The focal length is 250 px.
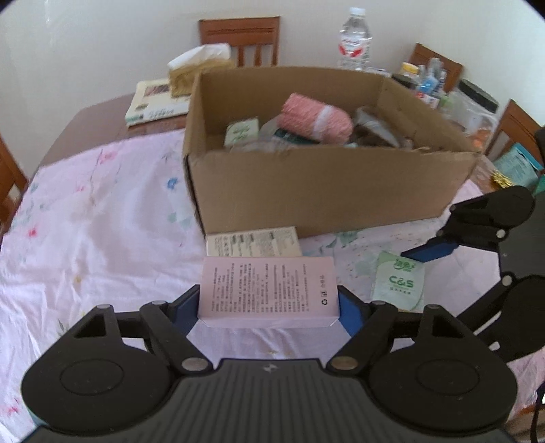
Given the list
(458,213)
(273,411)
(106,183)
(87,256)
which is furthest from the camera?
(106,183)

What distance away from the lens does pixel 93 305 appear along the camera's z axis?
0.608 feet

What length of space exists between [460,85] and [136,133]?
1.928 ft

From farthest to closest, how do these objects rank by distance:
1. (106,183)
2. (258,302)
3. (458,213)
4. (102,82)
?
(102,82)
(106,183)
(458,213)
(258,302)

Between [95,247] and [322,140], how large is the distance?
0.277 meters

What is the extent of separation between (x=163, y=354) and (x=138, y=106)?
0.501 meters

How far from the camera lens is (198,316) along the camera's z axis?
0.417 feet

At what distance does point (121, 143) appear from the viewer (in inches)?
13.58

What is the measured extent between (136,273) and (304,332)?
0.159 metres

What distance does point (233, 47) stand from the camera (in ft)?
3.231

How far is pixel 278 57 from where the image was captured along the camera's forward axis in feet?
3.590

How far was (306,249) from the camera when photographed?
0.784 ft

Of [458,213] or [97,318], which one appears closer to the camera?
[97,318]

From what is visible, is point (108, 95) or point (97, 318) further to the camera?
point (108, 95)

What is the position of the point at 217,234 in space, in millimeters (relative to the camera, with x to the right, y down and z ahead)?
(-45, 5, 214)

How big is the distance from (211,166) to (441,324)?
0.154 meters

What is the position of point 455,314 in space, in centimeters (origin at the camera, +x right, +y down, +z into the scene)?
(18.7, 8.5, 19.4)

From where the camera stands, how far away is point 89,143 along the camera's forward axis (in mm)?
366

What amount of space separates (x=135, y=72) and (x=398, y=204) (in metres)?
1.339

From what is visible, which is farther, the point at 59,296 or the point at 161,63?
the point at 161,63

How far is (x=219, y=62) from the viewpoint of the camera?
410 millimetres

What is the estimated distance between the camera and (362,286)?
21.7cm

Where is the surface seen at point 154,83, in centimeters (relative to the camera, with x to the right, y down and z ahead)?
(-26.7, -33.9, 47.6)
